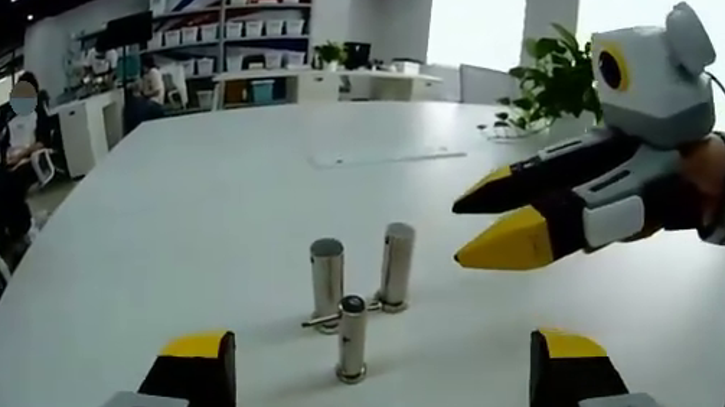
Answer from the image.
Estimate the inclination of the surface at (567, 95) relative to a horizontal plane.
76°.

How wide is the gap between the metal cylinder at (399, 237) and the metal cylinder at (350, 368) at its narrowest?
55 mm.

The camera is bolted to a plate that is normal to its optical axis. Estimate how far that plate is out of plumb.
27°.

